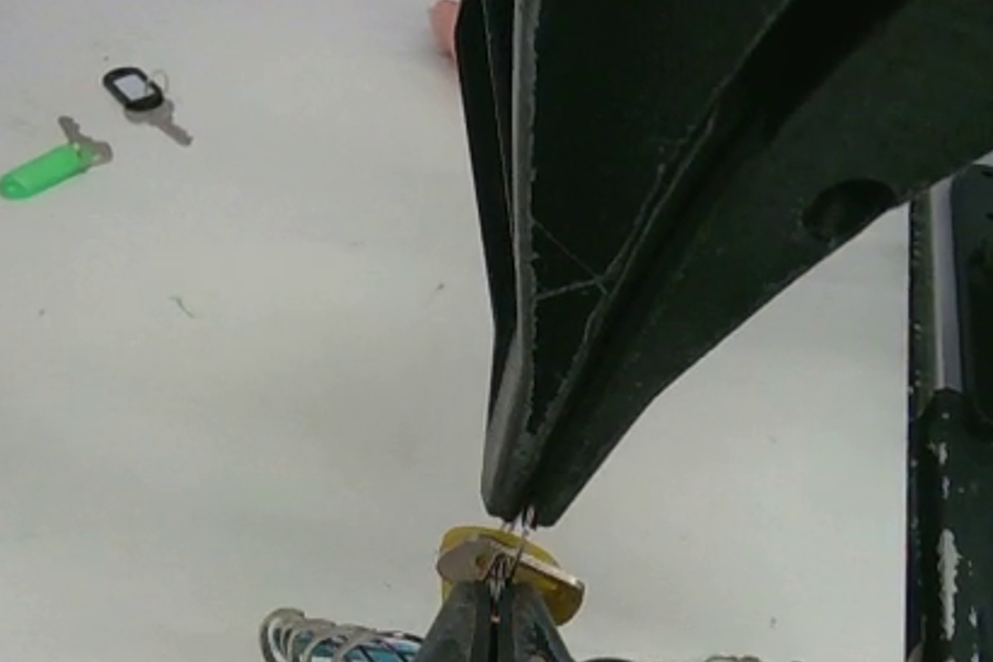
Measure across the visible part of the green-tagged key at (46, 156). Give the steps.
Real size ≈ 4.9 cm
Endpoints: (0, 178), (88, 137)
Size in pixels = sqrt((88 - 0)^2 + (178 - 137)^2) = 97 px
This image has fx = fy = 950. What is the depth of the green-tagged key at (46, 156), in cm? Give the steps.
Depth = focal length * real size / size in pixels = 950 * 4.9 / 97 = 48.0 cm
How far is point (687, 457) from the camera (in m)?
0.362
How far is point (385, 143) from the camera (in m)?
0.493
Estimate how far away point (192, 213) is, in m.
0.446
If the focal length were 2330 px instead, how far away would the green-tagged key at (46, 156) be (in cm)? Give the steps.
Depth = focal length * real size / size in pixels = 2330 * 4.9 / 97 = 117.7 cm
